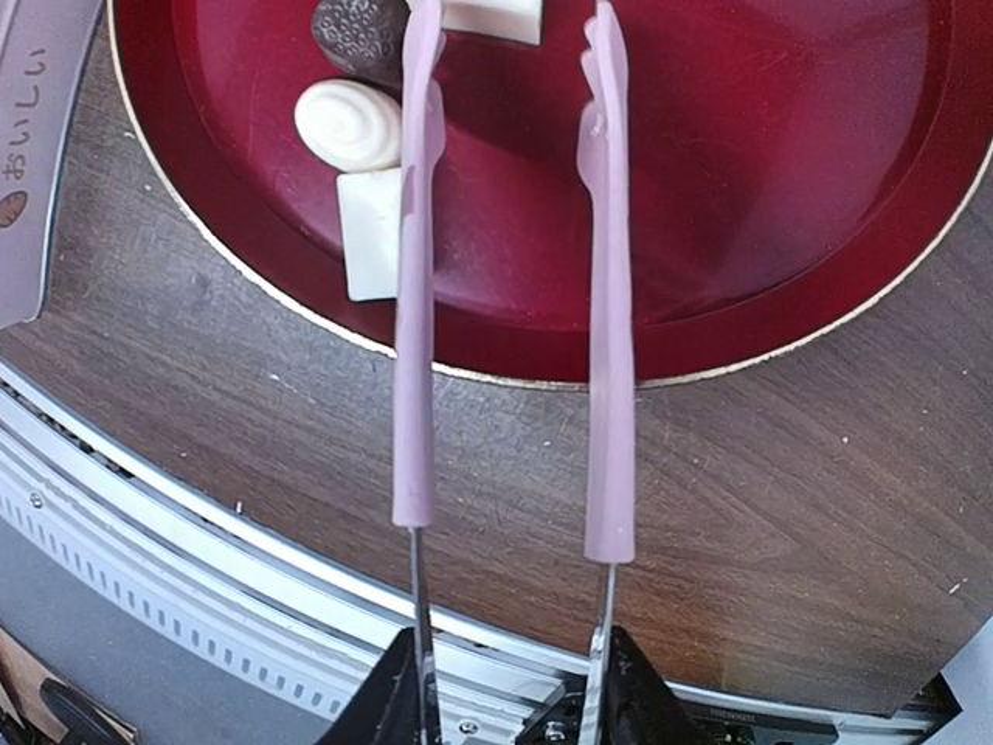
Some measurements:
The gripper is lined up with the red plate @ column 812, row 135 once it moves 3.7 inches to the right and 3.9 inches up.
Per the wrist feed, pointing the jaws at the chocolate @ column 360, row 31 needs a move up.
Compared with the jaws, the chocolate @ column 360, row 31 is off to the left.
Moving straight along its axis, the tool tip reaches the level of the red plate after 3.6 inches.
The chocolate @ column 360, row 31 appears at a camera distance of 4.7 inches.
